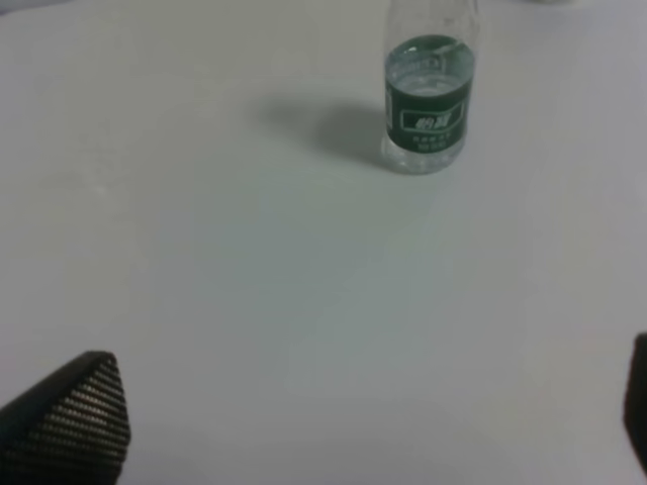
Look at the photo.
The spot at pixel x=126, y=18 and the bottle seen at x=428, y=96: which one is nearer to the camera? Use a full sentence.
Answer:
When the spot at pixel x=126, y=18 and the bottle seen at x=428, y=96 are compared by distance to the camera, the closer is the bottle seen at x=428, y=96.
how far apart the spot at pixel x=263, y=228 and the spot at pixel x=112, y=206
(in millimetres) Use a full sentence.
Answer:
The distance of the spot at pixel x=263, y=228 from the spot at pixel x=112, y=206 is about 124mm.
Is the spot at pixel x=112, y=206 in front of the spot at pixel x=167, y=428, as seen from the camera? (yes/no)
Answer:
No
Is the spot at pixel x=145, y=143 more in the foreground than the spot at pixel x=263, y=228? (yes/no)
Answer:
No
